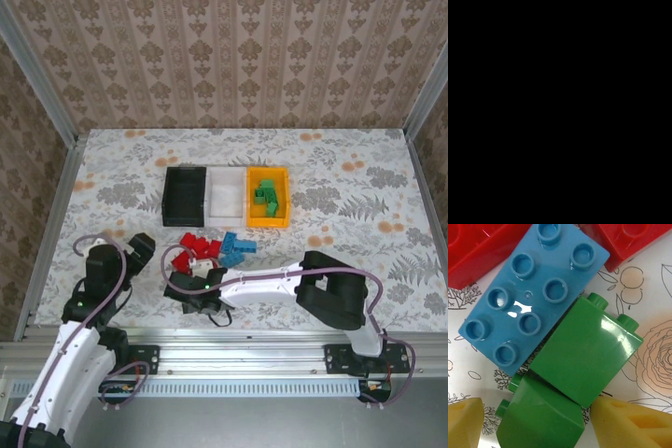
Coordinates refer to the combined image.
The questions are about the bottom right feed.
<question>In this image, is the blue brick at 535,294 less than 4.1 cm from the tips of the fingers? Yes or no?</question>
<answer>no</answer>
